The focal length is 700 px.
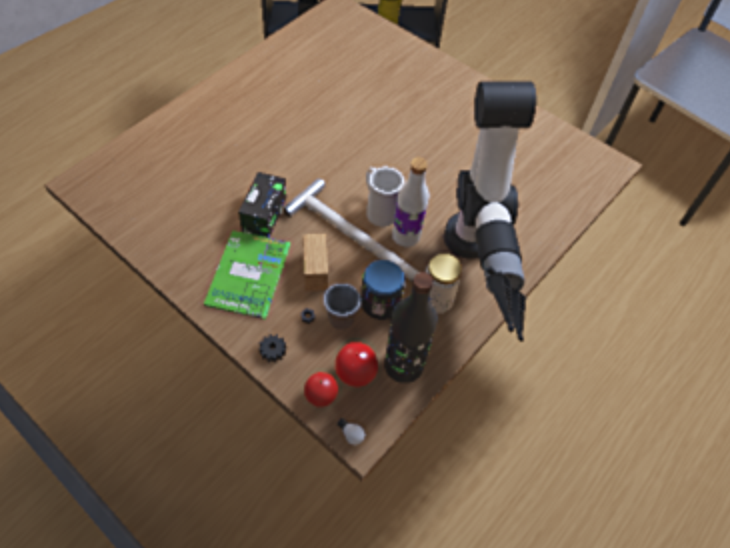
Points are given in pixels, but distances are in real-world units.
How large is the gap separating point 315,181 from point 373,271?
324 millimetres

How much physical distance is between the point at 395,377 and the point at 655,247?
5.468 feet

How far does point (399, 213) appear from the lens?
141.8cm

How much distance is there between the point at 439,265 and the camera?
1.324 metres

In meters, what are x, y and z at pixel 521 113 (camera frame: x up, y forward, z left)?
(0.271, 1.181, -0.261)

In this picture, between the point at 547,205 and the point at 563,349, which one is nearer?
the point at 547,205

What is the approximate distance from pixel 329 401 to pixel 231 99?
2.769ft

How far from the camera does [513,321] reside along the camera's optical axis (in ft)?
3.873

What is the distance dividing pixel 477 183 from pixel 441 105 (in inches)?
19.56

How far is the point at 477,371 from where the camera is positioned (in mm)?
2304

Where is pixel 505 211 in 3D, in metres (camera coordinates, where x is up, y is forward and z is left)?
(0.117, 1.297, -0.256)

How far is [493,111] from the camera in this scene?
1177 millimetres

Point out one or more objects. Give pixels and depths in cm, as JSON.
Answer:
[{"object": "box", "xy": [263, 205], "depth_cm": 144.3}, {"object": "bottle", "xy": [411, 207], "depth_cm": 137.9}]

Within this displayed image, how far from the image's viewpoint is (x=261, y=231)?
1.466 m

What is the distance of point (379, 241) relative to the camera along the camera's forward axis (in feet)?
4.912

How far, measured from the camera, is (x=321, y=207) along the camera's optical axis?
1.506 meters

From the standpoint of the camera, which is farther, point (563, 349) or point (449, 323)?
point (563, 349)

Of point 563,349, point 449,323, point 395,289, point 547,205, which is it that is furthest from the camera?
point 563,349
